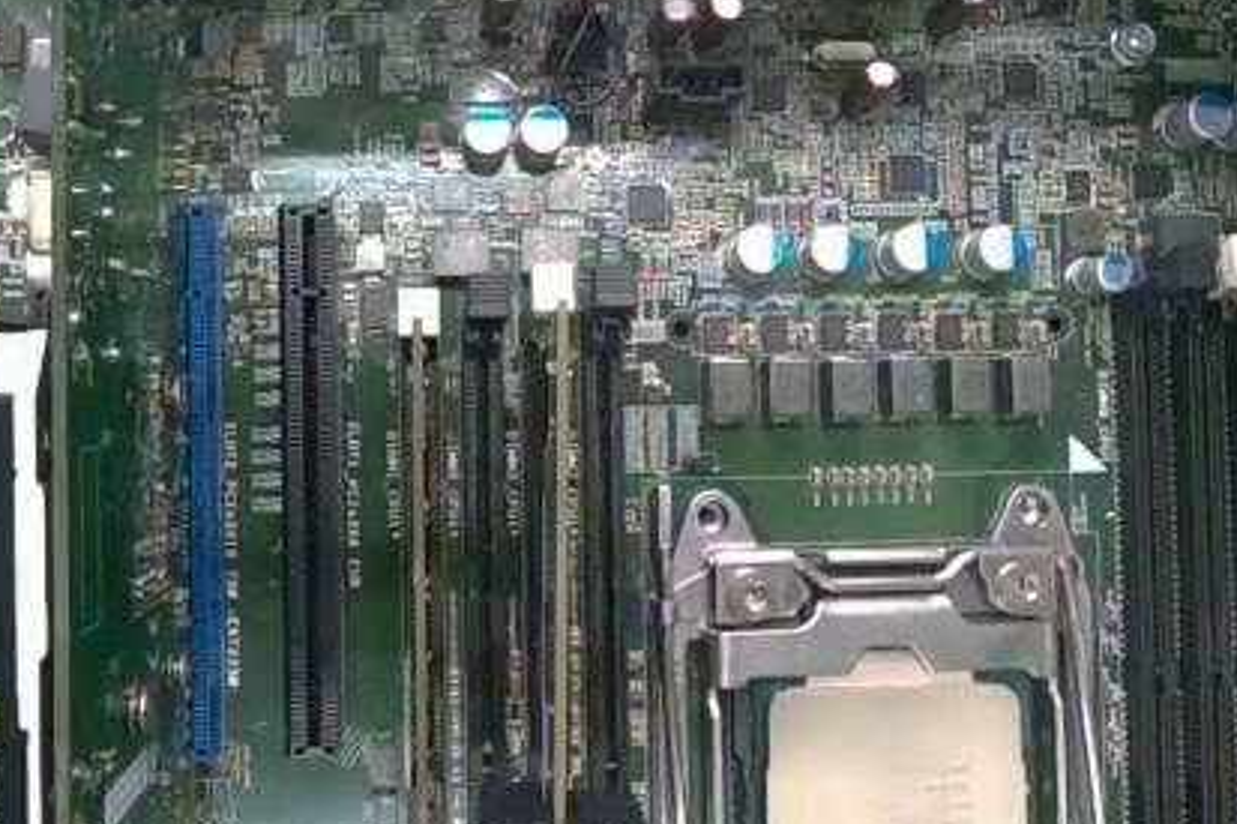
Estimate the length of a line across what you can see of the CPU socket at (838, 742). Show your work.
Real span ≈ 7.6 cm
Edges: (656, 746), (1096, 738)
Apparent span = √((1096 − 656)² + (746 − 738)²) = 440 px
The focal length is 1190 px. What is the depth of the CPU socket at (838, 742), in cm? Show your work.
Distance = focal length × real span / apparent span = 1190 × 7.6 / 440 = 20.6 cm
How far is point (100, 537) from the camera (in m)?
0.141
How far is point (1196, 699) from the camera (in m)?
0.201
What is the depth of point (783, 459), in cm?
20.3
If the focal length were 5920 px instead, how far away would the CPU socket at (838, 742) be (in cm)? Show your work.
Distance = focal length × real span / apparent span = 5920 × 7.6 / 440 = 102.3 cm
